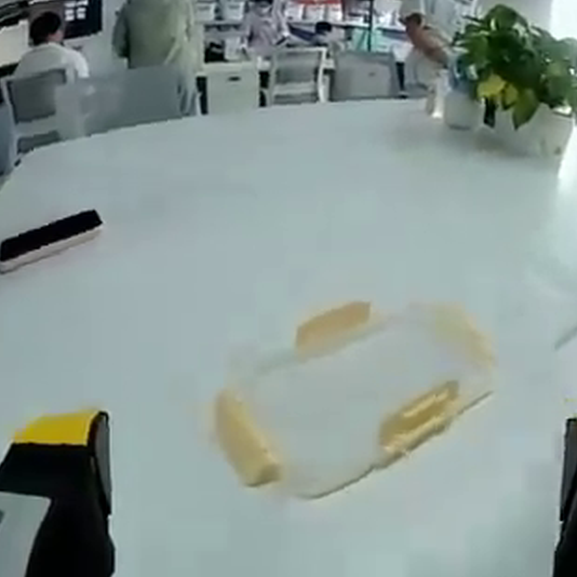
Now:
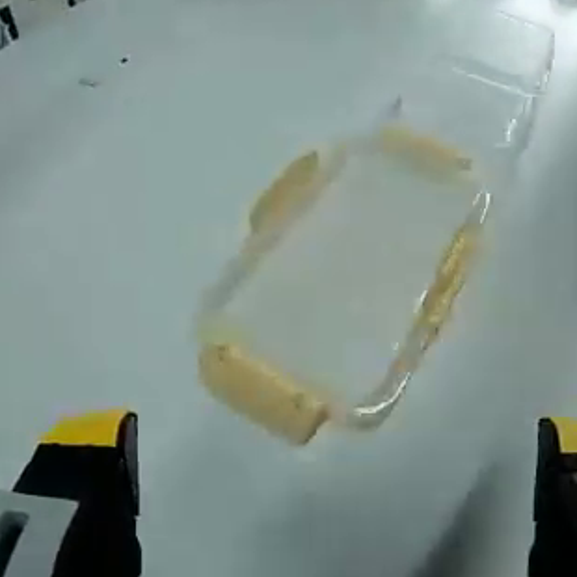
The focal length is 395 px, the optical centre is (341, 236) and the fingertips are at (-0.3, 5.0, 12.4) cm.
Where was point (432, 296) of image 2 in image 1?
[389, 430]
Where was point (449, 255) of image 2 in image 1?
[416, 405]
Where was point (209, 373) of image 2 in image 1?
[215, 413]
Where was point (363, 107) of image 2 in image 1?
[441, 284]
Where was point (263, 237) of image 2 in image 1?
[302, 351]
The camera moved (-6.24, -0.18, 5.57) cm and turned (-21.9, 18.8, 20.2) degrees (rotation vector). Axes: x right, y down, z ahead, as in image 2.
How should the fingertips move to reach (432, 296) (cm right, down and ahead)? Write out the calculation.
Match in image 1: (389, 430)
Lens distortion: too large to triangulate
Depth ≈ 19.5 cm
Right of the camera ≈ 4.6 cm
Down from the camera ≈ 3.1 cm
Offset = (right, down, depth) − fingertips = (4.6, 3.1, 19.5) − (-0.3, 5.0, 12.4) = (4.9, -1.9, 7.1) cm
Between the fingers? no
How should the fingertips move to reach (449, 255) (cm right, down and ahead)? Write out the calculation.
Match in image 1: (416, 405)
Lens distortion: too large to triangulate
Depth ≈ 21.0 cm
Right of the camera ≈ 5.9 cm
Down from the camera ≈ 1.1 cm
Offset = (right, down, depth) − fingertips = (5.9, 1.1, 21.0) − (-0.3, 5.0, 12.4) = (6.2, -3.9, 8.6) cm
Between the fingers? no
